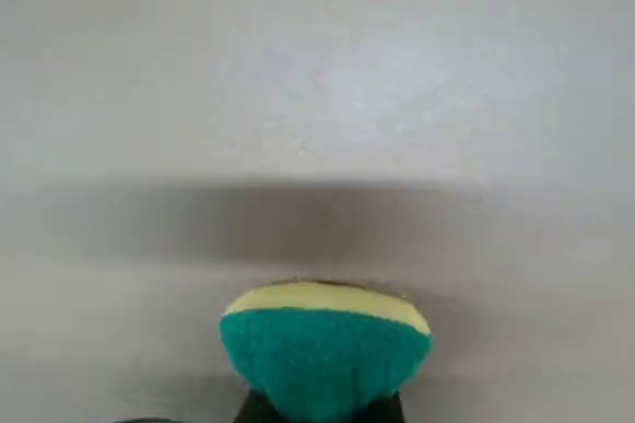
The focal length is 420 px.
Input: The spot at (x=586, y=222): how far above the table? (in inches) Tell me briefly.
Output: Measured up from the table, the spot at (x=586, y=222) is at 0.0 in.
